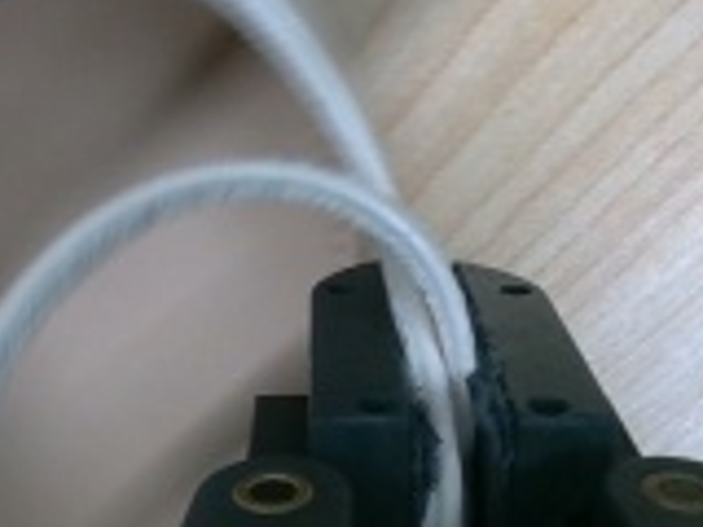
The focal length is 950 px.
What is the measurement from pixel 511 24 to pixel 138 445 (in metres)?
0.079

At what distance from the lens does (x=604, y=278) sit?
0.438ft

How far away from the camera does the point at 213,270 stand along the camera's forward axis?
133mm

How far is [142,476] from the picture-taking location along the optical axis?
0.449ft

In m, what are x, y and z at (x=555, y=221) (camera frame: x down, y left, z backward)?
(-0.006, -0.028, -0.134)

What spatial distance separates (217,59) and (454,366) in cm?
6.2

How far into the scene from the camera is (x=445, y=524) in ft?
0.281

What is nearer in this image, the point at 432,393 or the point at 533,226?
the point at 432,393

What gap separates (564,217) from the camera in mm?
134

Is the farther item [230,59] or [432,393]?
[230,59]

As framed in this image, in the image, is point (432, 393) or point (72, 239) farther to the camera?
point (72, 239)

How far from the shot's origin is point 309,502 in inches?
2.99

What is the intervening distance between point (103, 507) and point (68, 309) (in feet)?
0.097

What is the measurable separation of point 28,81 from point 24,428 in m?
0.050

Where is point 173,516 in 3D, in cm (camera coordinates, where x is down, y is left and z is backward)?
(3.7, 2.6, -13.7)

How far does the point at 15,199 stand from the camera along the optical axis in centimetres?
13.7

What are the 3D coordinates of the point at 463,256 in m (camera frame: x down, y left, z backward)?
(-0.001, -0.016, -0.135)

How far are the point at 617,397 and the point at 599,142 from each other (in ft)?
0.117

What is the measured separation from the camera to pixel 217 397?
13.6 cm

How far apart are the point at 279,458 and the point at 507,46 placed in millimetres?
75

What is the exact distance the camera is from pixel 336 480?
79mm
